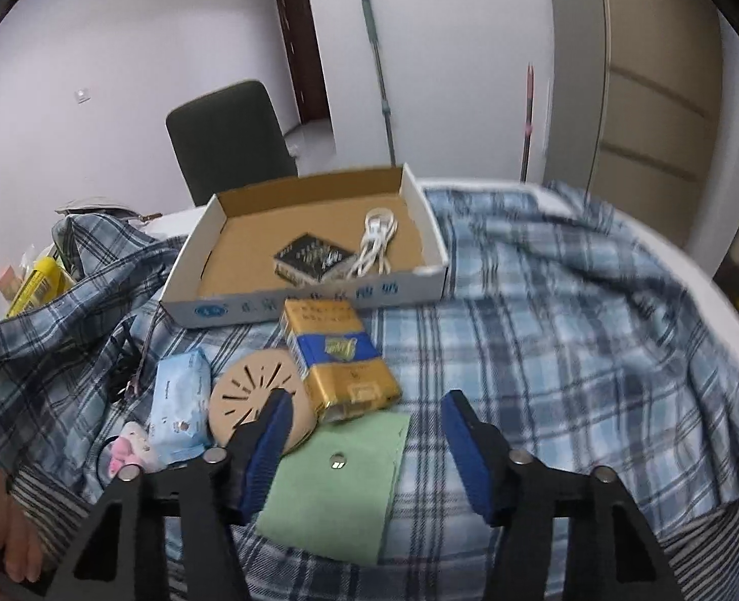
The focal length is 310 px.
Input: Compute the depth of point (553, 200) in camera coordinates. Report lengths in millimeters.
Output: 361 millimeters
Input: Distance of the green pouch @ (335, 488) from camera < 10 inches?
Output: yes
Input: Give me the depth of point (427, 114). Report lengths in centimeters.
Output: 112.0 centimeters
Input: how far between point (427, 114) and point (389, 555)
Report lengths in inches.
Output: 54.1 inches
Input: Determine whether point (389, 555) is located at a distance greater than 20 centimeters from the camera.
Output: no
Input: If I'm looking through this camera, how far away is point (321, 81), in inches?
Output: 124.2 inches
